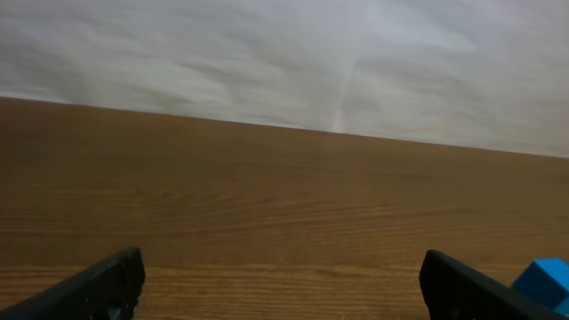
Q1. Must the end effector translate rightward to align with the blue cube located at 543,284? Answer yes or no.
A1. Yes.

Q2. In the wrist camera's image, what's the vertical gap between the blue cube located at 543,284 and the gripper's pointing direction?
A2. A correction of 10.0 cm down.

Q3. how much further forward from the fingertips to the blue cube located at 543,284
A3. 8.3 cm in the pointing direction.

